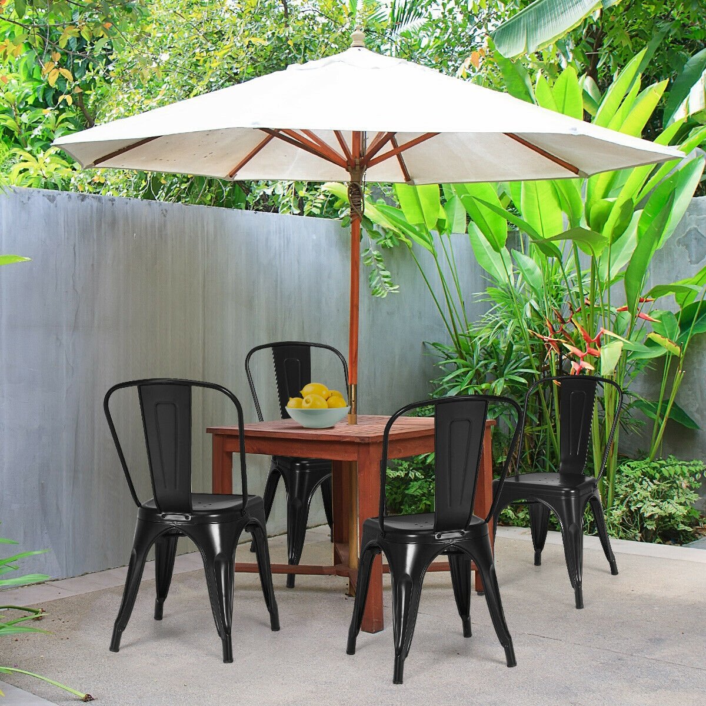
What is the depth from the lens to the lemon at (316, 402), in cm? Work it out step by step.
Edge pixels: (301, 403), (327, 403)
Physical size across the line of sight ≈ 10.4 cm
Apparent size = 327 - 301 = 26 px
Focal length ≈ 860 px
Depth = focal length × physical size / apparent size = 860 × 10.4 / 26 = 344.0 cm
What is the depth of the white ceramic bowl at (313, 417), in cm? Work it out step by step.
Edge pixels: (286, 411), (348, 410)
Physical size across the line of sight ≈ 24.8 cm
Apparent size = √((348 - 286)² + (411 - 410)²) = 62 px
Depth = focal length × physical size / apparent size = 860 × 24.8 / 62 = 344.0 cm
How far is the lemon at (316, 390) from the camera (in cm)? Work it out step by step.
Edge pixels: (301, 389), (329, 392)
Physical size across the line of sight ≈ 11.6 cm
Apparent size = √((329 - 301)² + (392 - 389)²) = 28 px
Depth = focal length × physical size / apparent size = 860 × 11.6 / 28 = 356.3 cm
